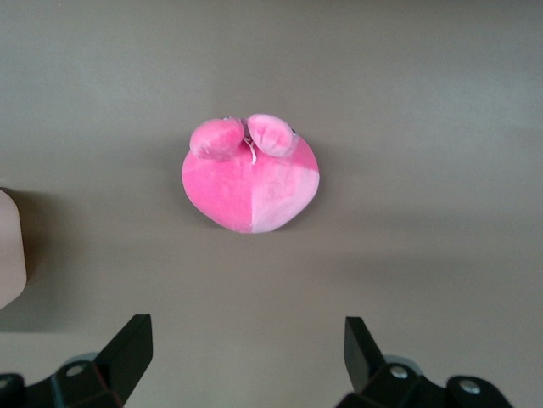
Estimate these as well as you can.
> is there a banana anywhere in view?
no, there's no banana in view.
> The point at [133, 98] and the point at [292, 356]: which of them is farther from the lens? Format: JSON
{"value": "point at [292, 356]"}
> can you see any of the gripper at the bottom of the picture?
yes, two black gripper fingers show at the bottom.
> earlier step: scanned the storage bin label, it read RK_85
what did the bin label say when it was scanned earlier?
it read RK_85
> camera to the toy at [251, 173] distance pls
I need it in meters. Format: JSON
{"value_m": 0.371}
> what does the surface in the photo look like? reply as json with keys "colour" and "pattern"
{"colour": "grey", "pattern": "plain"}
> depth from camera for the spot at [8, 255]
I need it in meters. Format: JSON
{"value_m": 0.487}
